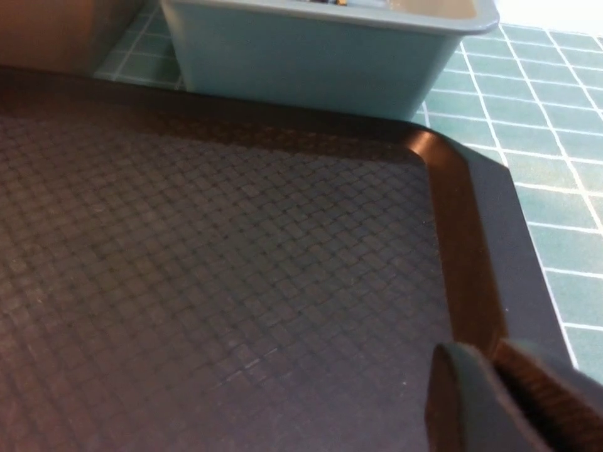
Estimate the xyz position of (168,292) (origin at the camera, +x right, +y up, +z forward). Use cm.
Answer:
(-6.7, -3.4, 28.4)

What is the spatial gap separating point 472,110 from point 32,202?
33.5cm

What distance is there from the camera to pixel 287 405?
24.6 centimetres

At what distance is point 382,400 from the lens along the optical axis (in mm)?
254

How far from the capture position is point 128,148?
0.370m

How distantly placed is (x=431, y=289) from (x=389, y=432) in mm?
91

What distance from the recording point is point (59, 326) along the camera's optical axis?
0.858ft

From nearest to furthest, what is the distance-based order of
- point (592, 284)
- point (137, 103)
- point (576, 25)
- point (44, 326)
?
point (44, 326) < point (592, 284) < point (137, 103) < point (576, 25)

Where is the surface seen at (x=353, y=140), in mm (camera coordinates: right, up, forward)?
(37, 60, 406)

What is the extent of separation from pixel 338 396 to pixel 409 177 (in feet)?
0.581

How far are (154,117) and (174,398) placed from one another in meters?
0.224

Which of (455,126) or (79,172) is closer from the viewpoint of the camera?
(79,172)

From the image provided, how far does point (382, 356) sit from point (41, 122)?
0.275 meters

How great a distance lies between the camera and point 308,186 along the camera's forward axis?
36.2 centimetres

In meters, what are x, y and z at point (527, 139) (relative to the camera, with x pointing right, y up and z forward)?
(0.171, 0.065, 0.443)

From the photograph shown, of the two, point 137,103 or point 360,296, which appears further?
point 137,103

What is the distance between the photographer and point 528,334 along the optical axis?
25.8 centimetres

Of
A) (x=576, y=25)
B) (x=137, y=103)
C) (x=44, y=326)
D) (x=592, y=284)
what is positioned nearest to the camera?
(x=44, y=326)

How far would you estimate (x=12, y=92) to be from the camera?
40.3cm

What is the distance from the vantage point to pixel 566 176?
0.411 m

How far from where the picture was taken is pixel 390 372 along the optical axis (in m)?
0.265

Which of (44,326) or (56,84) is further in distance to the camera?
(56,84)

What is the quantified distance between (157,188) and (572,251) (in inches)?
10.00
